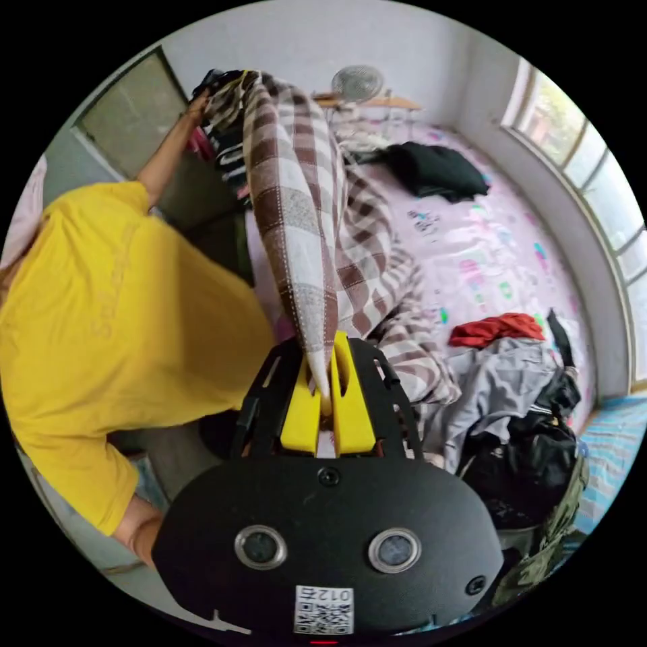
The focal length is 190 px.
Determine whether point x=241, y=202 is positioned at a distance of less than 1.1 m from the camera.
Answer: yes
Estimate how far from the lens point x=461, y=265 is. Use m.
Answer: ~0.607 m
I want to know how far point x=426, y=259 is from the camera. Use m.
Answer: ~0.621 m
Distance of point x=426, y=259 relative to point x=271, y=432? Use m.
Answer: ~0.758 m
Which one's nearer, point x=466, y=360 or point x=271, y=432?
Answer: point x=271, y=432
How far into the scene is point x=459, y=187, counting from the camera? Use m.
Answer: ~0.623 m
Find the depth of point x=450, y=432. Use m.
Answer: ~0.426 m
